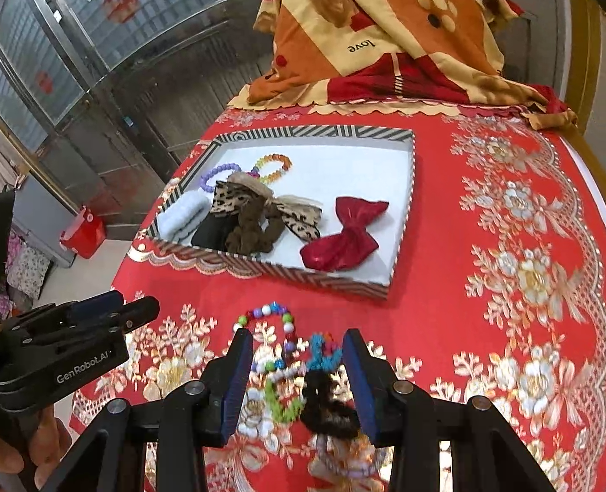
From the viewpoint of this photo, point (117, 135) is 97.2 centimetres away.
Depth-wise, of point (286, 117) and point (247, 471), the nearer is point (247, 471).
Point (158, 191) has a depth from the camera of 134.4 centimetres.
Seen from the camera, point (381, 77) lies at a depth of 44.2 centimetres.
The nearer to the camera, of point (488, 127) and point (79, 165), is point (488, 127).
